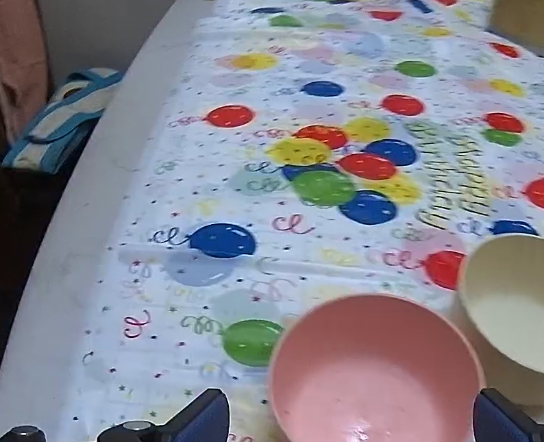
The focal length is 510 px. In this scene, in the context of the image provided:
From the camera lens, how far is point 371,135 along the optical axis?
49.2 centimetres

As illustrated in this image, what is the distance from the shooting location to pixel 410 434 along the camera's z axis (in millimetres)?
270

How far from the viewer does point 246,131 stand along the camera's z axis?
495 millimetres

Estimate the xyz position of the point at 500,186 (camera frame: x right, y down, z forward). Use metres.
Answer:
(0.208, -0.035, 0.439)

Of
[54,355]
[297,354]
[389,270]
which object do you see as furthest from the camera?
[389,270]

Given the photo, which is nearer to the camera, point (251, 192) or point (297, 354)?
point (297, 354)

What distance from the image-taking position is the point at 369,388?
0.296m

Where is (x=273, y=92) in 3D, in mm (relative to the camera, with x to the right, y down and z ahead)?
(-1, -139, 546)

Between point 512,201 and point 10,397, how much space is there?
0.429m

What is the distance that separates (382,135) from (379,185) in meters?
0.079

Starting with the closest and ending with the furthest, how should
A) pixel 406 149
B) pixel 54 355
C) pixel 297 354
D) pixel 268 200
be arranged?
pixel 297 354, pixel 54 355, pixel 268 200, pixel 406 149

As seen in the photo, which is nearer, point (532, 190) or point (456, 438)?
point (456, 438)

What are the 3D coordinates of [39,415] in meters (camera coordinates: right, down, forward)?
(-0.152, 0.117, 0.286)

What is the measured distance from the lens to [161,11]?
1.078 metres

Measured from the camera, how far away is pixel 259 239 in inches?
15.47

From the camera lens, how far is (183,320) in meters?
0.338

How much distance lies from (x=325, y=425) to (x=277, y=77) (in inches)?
16.03

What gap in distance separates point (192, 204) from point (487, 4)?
64.3 centimetres

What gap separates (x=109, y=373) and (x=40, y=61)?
92.9 cm

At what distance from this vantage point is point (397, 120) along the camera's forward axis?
1.662 feet

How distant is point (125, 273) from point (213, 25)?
40.2 cm

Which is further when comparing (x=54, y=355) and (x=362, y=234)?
(x=362, y=234)

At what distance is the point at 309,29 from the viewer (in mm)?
644
